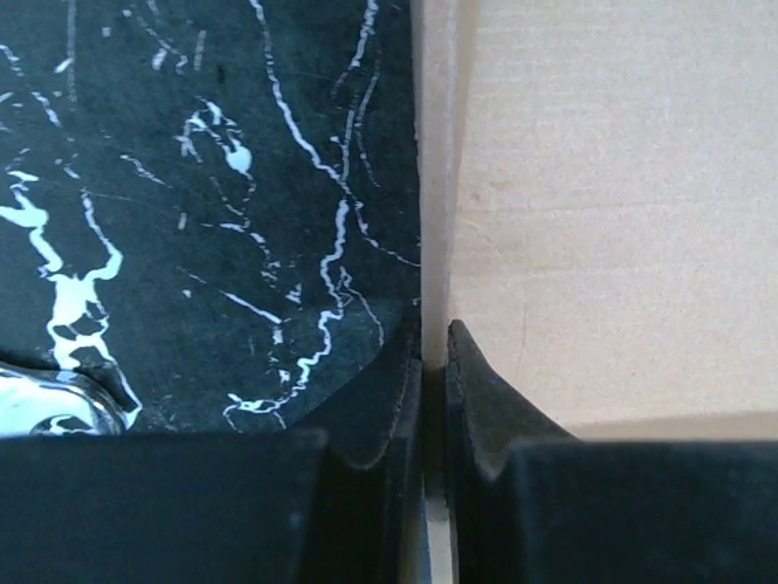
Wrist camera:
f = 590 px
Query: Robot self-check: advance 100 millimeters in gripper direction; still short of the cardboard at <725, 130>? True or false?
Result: False.
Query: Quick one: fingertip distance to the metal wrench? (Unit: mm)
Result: 122 millimeters.
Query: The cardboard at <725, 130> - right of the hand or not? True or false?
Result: True.
